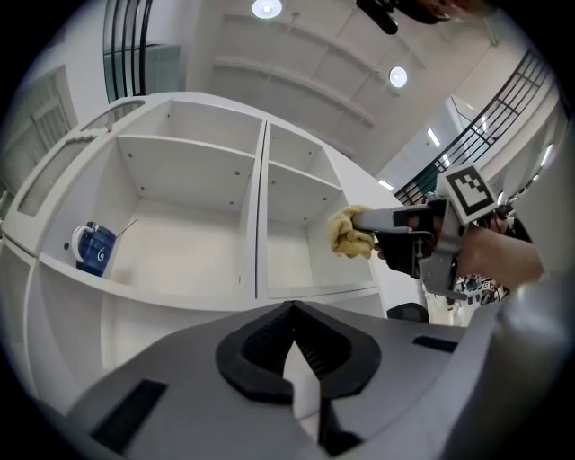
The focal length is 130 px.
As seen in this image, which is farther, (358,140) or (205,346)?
(358,140)

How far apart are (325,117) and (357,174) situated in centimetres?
330.3

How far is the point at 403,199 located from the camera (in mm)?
3153

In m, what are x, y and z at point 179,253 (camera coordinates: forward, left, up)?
(0.338, 0.329, -0.066)

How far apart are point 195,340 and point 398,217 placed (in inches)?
8.36

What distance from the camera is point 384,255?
192mm

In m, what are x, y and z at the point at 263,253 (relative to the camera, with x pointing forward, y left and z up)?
(0.204, 0.039, -0.034)

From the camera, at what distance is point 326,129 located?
3.455m

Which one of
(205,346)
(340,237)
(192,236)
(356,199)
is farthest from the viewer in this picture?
(356,199)

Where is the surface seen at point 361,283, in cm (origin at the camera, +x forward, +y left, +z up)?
(26.4, -15.7, -11.3)

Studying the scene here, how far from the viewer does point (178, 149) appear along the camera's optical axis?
24.3cm

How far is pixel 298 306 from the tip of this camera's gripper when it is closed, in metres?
0.013

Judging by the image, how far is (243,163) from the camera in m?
0.310

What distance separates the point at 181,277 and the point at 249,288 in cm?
29.5

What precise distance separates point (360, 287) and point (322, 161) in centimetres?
52.0

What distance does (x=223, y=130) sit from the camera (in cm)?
46.4

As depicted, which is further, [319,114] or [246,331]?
[319,114]

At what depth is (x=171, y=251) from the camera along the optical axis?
12.94 inches

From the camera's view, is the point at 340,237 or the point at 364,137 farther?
the point at 364,137

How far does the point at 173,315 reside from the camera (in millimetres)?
263

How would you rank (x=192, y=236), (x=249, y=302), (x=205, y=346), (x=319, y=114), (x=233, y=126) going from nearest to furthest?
(x=205, y=346)
(x=249, y=302)
(x=192, y=236)
(x=233, y=126)
(x=319, y=114)

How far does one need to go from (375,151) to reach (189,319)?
5.428 m

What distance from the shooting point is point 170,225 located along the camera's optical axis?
0.357 meters

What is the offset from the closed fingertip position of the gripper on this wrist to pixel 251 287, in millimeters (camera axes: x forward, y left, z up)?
(63, 60, -22)

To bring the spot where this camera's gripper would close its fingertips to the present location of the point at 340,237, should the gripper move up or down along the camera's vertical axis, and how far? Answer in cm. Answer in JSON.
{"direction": "up", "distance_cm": 4.5}

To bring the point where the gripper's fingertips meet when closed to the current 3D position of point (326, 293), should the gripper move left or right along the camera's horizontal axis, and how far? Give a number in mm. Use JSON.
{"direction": "right", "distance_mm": 56}

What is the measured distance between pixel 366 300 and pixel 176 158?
0.610 m
